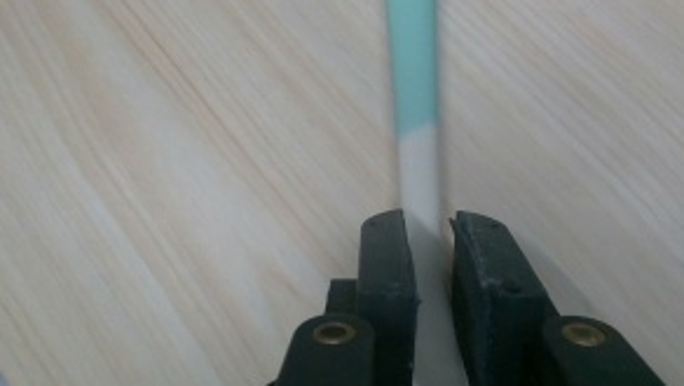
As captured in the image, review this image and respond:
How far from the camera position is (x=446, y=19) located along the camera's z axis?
126mm

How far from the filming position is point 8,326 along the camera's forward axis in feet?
0.419

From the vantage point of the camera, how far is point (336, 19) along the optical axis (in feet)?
0.434

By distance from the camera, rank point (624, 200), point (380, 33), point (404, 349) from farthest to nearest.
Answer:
point (380, 33) > point (624, 200) > point (404, 349)

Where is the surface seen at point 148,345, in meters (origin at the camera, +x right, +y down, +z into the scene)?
(-0.044, 0.035, 0.120)

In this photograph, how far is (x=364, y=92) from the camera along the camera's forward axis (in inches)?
4.95

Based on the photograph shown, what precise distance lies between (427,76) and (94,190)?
87 mm

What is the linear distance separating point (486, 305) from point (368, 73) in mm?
75

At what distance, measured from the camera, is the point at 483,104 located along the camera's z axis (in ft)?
0.391

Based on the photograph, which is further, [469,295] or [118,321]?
[118,321]

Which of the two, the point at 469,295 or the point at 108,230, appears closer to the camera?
the point at 469,295

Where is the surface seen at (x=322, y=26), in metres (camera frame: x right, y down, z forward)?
(-0.005, -0.042, 0.132)

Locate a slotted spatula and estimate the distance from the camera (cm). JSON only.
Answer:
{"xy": [413, 83], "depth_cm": 12.0}

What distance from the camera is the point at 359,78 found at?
0.127 m

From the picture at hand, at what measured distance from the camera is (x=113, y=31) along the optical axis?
14.4 centimetres

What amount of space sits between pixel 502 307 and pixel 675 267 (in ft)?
0.196

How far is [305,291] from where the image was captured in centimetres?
11.6

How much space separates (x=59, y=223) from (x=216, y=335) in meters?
0.051
